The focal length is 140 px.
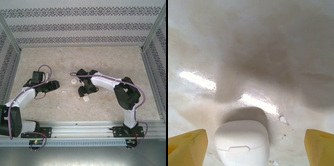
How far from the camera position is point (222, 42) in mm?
98

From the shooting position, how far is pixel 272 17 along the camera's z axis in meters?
0.088

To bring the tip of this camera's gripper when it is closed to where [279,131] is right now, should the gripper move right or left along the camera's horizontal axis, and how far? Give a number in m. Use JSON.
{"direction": "right", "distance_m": 0.023}

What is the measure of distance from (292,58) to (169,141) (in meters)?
0.091

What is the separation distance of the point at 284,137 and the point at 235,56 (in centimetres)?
8.4

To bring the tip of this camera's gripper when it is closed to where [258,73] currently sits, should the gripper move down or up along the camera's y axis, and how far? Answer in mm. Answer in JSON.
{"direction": "up", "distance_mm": 44}

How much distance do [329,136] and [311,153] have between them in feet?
0.055

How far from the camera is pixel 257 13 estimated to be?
8.9cm

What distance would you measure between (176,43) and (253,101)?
0.073 m

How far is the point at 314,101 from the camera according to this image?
0.351 feet

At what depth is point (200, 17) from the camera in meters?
0.093

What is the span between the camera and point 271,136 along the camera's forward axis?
0.408 feet

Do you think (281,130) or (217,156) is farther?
(217,156)

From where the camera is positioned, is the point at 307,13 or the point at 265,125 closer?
the point at 307,13

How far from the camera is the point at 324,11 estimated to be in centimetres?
8.4

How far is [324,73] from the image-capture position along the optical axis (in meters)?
0.098

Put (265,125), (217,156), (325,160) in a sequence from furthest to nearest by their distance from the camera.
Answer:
(217,156)
(265,125)
(325,160)

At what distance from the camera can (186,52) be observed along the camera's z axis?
0.104 metres

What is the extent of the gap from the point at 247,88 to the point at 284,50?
0.040 metres

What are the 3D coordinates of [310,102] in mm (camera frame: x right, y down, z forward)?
(48, 16, 108)

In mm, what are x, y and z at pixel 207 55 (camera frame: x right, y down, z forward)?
(-33, -21, 103)

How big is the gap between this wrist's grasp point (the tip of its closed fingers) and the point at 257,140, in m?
0.013

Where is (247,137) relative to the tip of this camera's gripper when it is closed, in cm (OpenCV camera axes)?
(-0.6, 0.5, 1.0)

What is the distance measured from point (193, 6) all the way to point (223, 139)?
97mm

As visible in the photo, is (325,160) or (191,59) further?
(191,59)

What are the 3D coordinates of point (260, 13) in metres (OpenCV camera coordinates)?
(0.006, -0.045, 0.088)

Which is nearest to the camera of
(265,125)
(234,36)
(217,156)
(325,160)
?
(325,160)
